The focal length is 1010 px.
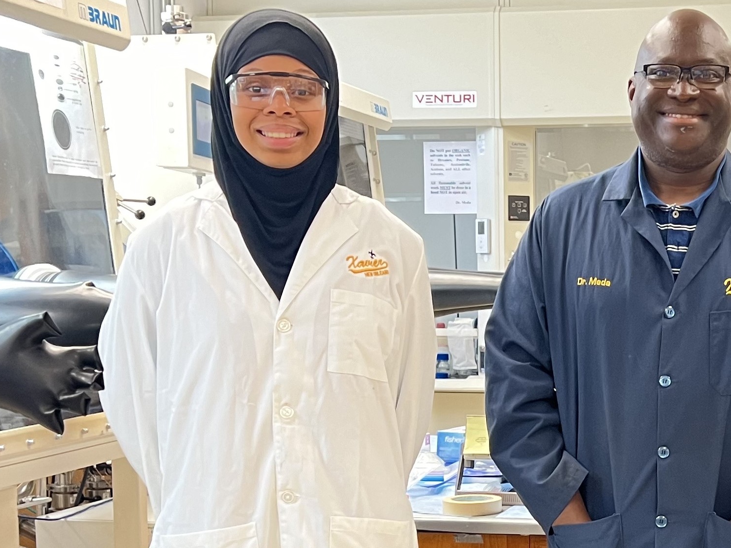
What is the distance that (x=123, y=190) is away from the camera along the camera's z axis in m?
2.67

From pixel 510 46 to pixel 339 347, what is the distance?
8.48 ft

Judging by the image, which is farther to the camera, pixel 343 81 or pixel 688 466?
pixel 343 81

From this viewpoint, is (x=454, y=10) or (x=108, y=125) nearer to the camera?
(x=108, y=125)

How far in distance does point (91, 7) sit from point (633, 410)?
98 cm

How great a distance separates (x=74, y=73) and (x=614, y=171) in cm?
96

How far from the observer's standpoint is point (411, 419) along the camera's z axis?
1400 millimetres

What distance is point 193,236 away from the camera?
4.41ft

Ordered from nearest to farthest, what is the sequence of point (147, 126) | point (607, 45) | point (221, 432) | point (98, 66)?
point (221, 432), point (98, 66), point (147, 126), point (607, 45)

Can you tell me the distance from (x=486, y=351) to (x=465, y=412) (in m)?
1.71

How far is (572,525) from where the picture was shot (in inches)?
57.1

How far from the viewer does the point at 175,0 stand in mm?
4232

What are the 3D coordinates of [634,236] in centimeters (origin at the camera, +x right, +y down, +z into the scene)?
(40, -6, 148)

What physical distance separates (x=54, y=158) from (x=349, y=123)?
47.8 inches

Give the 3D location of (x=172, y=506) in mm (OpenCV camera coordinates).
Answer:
(-242, 294, 1297)

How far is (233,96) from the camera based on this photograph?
52.0 inches

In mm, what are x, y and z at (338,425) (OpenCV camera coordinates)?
(-34, 193, 1291)

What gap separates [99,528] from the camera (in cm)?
206

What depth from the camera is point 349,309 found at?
51.8 inches

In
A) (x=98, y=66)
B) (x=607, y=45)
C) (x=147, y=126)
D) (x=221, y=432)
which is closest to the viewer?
(x=221, y=432)

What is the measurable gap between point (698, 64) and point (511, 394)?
0.55 meters

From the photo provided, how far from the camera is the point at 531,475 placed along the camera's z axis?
57.7 inches

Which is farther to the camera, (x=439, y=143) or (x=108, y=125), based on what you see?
(x=439, y=143)
